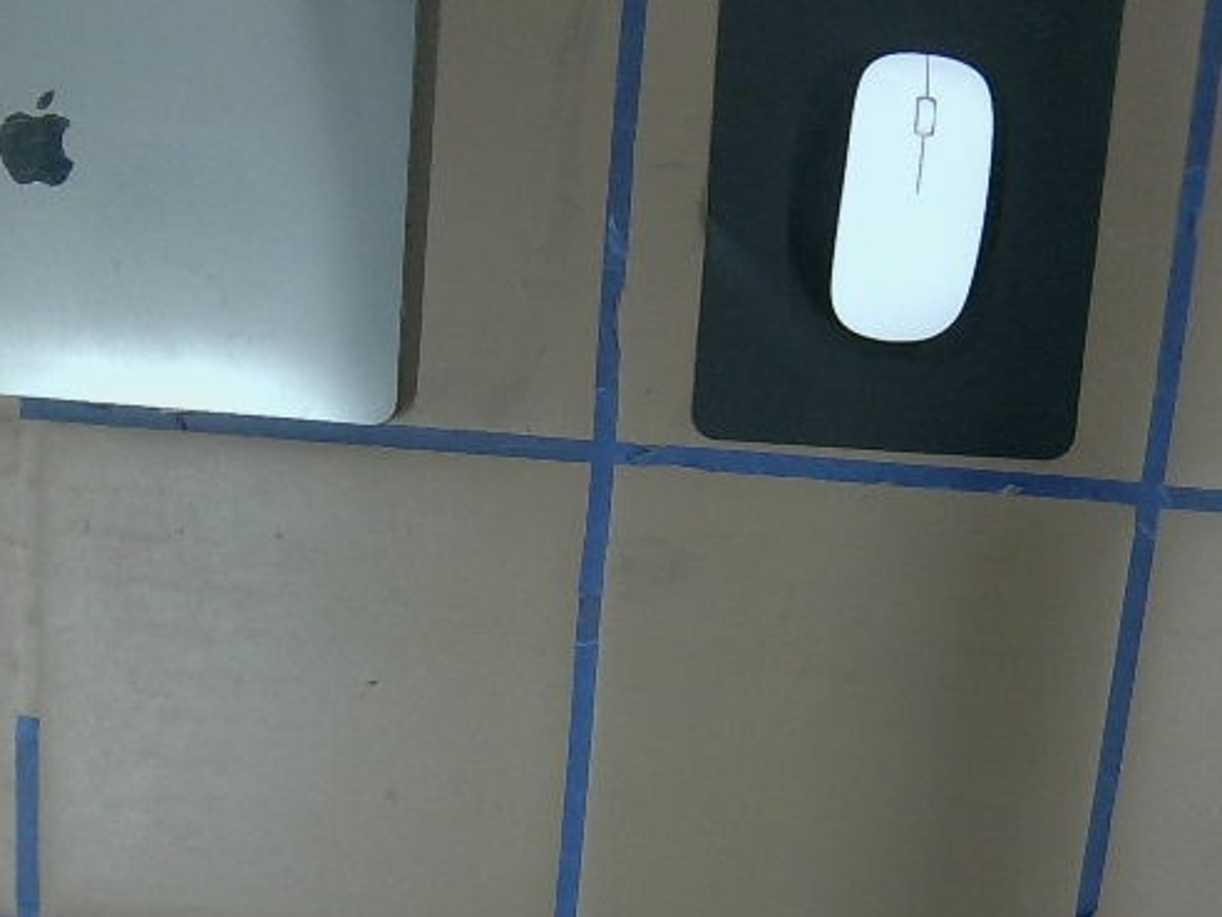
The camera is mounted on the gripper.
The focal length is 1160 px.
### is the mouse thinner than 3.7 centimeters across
No.

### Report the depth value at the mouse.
45.9 centimeters.

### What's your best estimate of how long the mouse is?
11.4 centimeters.

